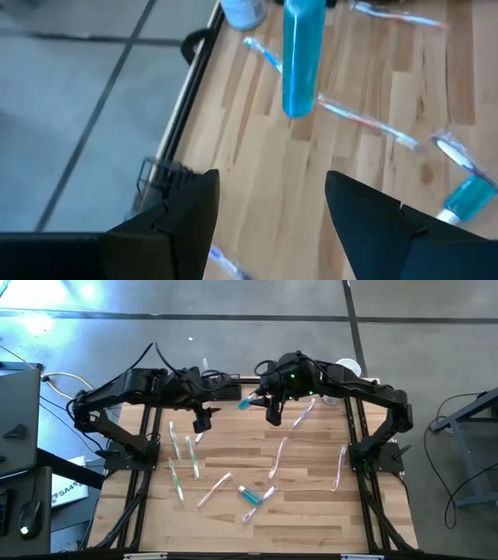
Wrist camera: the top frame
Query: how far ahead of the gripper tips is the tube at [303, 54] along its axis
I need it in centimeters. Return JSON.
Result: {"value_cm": 4.9}
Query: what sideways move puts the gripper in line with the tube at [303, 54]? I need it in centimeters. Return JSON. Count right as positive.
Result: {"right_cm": 1.8}
